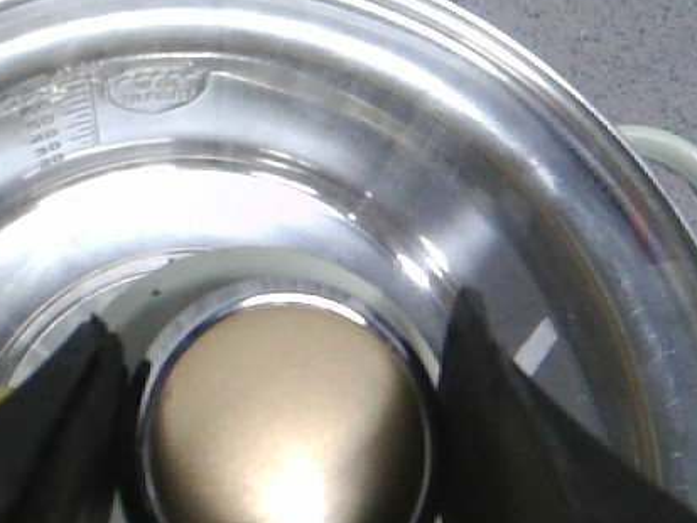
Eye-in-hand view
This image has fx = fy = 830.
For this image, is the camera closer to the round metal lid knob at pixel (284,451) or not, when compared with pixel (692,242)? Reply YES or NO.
YES
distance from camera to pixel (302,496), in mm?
Its depth is about 104 mm.
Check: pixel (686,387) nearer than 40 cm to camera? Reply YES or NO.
YES
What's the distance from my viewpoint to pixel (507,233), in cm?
I'd say 22.2 cm.
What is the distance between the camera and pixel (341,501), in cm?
Around 10.5 cm.
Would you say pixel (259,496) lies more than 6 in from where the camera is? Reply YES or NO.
NO
